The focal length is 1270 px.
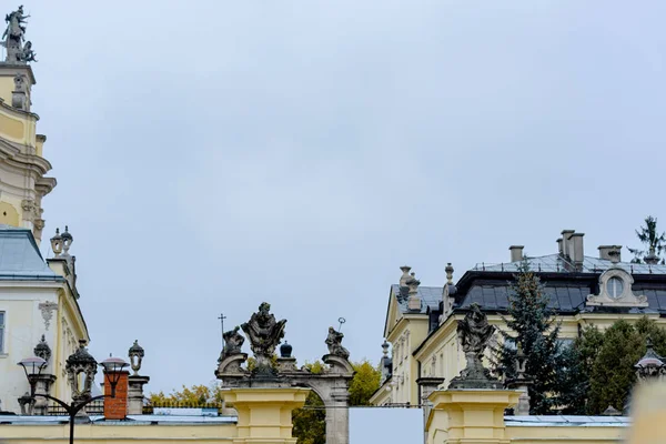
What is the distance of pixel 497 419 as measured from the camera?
26.6 meters

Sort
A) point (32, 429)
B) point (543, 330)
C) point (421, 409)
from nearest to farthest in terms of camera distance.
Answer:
point (32, 429), point (421, 409), point (543, 330)

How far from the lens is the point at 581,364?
5291cm

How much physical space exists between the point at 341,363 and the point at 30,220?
24.6 m

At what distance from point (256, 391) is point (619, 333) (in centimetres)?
2919

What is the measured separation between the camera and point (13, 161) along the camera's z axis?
176 feet

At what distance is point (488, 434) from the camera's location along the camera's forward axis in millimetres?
26406

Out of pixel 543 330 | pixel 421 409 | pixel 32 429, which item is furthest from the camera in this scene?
pixel 543 330

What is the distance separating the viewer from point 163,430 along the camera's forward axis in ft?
86.7

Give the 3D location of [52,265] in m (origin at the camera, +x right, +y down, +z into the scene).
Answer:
(-10.93, 1.71, 49.47)

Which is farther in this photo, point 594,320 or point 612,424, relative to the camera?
point 594,320

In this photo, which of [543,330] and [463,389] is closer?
[463,389]

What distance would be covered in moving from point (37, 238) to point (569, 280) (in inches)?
1015

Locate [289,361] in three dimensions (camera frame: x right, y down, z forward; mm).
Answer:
(-1302, 4136, 37656)

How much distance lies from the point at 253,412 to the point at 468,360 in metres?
4.68

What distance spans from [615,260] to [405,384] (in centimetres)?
1786

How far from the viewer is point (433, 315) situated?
71375mm

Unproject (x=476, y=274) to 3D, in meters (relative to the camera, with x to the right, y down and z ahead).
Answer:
(6.96, 2.55, 61.44)

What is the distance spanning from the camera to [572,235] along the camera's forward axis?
68375 millimetres

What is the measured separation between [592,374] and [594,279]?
11.7 meters

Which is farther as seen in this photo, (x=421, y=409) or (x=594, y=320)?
(x=594, y=320)

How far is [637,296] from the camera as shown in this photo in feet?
202

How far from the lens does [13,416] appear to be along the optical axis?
2680 cm
